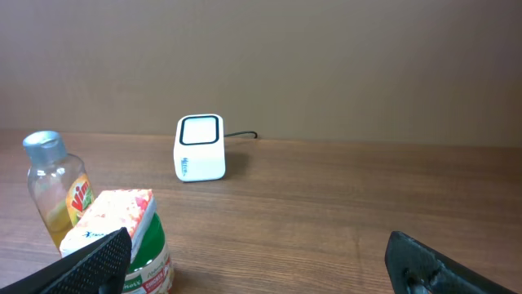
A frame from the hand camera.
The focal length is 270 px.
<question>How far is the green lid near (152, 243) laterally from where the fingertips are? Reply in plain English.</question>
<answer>Seen from the wrist camera, the green lid near (152, 243) is offset from the fingertips by 10.0 cm left.</answer>
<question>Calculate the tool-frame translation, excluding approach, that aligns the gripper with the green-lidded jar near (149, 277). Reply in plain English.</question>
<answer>To center the green-lidded jar near (149, 277) on the tool axis, the gripper moves 10.2 cm left and 14.1 cm down.</answer>
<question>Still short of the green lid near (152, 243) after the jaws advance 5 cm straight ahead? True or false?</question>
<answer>true</answer>
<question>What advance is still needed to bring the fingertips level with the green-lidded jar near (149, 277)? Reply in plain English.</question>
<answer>Projected onto the approach axis, the distance from the fingertips to the green-lidded jar near (149, 277) comes to 9.9 cm.</answer>
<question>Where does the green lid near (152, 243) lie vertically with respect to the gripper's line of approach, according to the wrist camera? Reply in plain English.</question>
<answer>For the arm to point straight at the green lid near (152, 243), its up/down shift in the gripper's own frame is 11.4 cm down.</answer>
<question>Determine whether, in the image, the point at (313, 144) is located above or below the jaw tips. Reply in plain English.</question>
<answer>In the image, the point at (313, 144) is above the jaw tips.</answer>
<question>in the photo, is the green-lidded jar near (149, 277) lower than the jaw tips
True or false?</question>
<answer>True.</answer>
